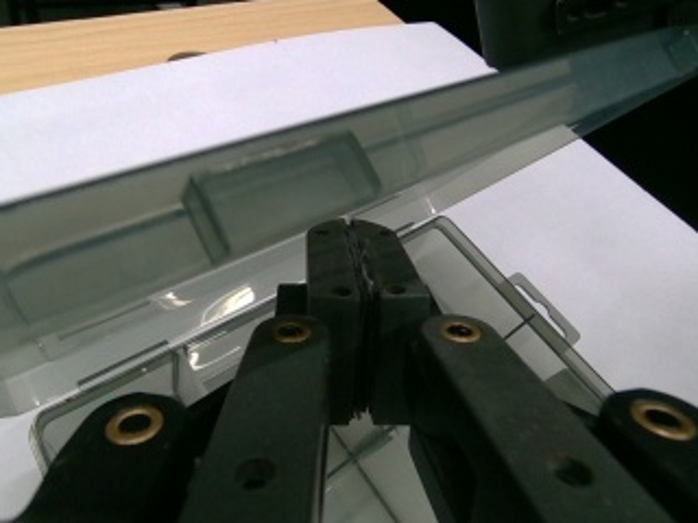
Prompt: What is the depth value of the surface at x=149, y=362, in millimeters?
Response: ~157 mm

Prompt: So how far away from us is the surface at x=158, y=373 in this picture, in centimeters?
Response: ~15.9 cm

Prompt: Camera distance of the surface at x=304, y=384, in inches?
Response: ~2.5 in

